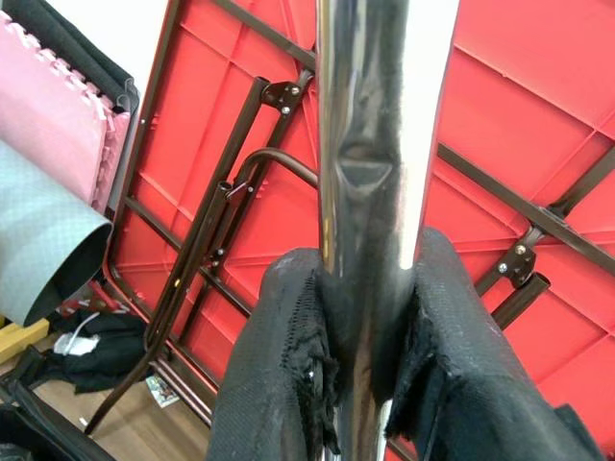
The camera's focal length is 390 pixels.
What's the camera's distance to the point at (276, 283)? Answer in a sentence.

Along the camera's viewing axis, the point at (276, 283) is 73 millimeters out.

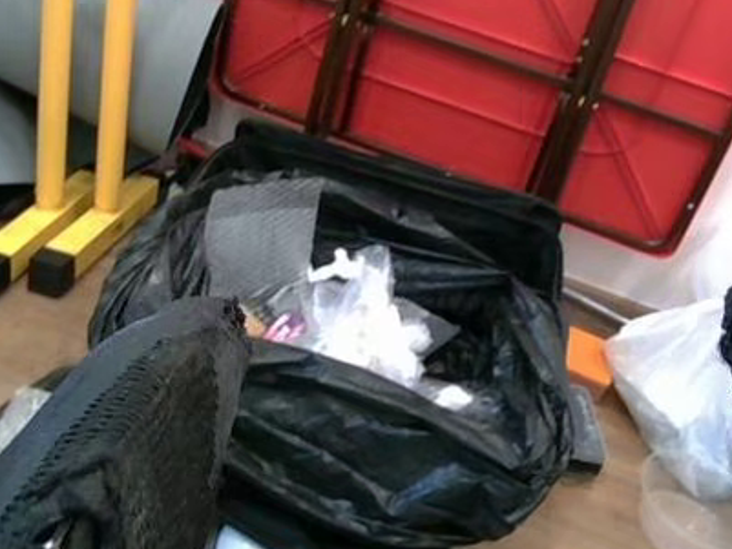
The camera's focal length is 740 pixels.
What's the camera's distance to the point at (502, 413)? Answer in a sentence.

Along the camera's viewing axis, the point at (502, 413) is 795 millimeters out.

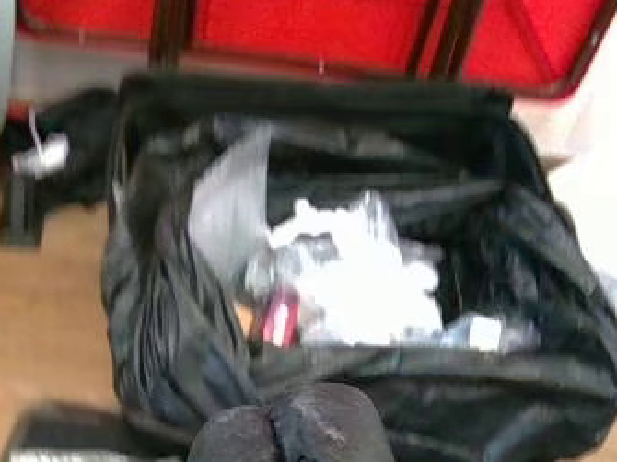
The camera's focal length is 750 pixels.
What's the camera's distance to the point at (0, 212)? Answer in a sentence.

Along the camera's viewing axis, the point at (0, 212) is 1050 millimeters out.

